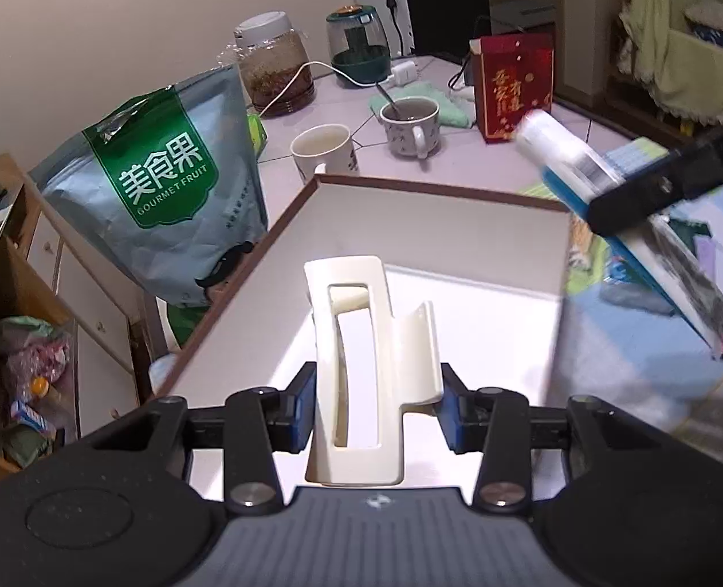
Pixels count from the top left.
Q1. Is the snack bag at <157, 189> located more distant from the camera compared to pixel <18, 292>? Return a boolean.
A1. False

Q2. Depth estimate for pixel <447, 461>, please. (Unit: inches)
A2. Roughly 12.6 in

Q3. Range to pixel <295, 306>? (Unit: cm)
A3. Roughly 42.0 cm

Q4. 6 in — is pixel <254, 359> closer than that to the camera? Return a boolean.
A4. False

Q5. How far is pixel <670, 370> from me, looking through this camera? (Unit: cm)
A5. Roughly 31.3 cm

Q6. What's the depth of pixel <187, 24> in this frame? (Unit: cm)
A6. Roughly 97.7 cm

